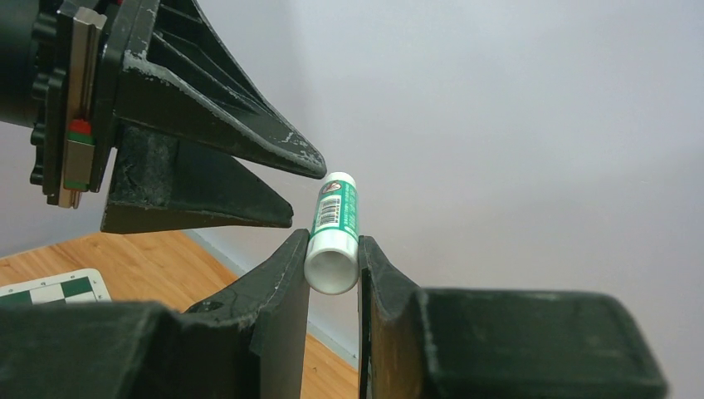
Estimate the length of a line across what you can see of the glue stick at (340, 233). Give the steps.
Physical span ~ 1.7 cm
Opposite edges: (311, 233), (357, 233)
Span in the image = 357 - 311 = 46 px
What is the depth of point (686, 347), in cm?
39.5
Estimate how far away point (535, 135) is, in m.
0.42
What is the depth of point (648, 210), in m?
0.38
